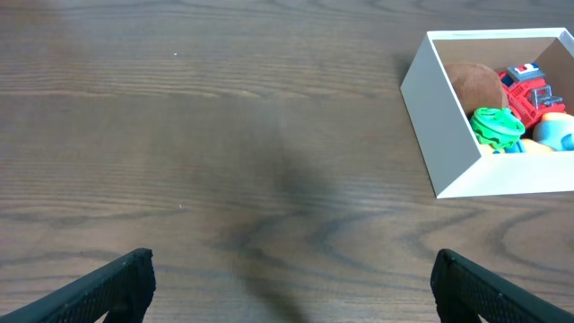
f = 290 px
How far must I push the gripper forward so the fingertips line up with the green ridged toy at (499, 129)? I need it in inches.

8.6 inches

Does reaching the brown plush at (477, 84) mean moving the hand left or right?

right

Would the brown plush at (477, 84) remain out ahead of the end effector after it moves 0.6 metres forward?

no

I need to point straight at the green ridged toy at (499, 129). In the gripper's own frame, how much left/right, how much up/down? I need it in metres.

0.221 metres right / 0.031 metres down

